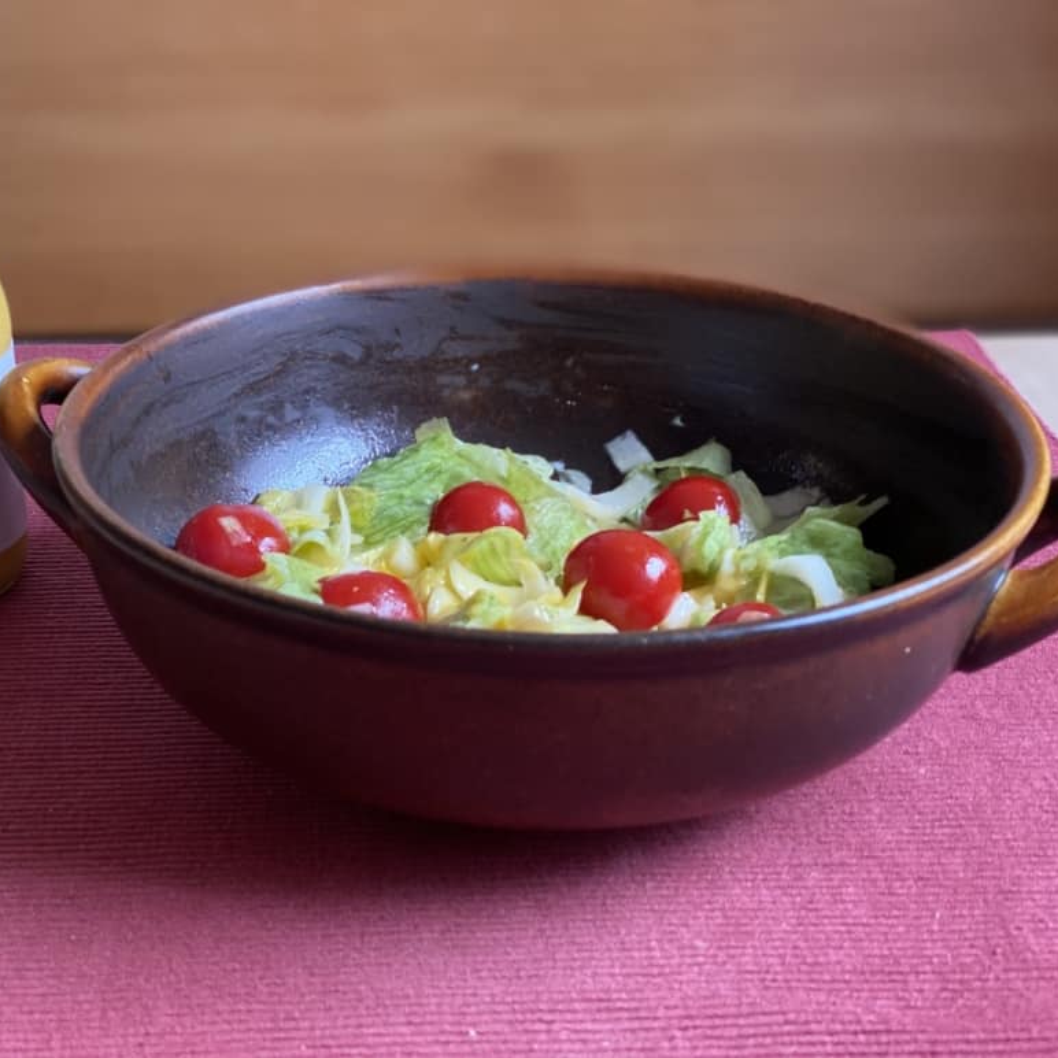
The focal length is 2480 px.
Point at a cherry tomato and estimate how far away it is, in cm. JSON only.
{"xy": [625, 577], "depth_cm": 55.9}
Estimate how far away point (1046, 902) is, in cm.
51.3
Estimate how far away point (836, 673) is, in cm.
47.9
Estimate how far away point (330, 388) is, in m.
0.641
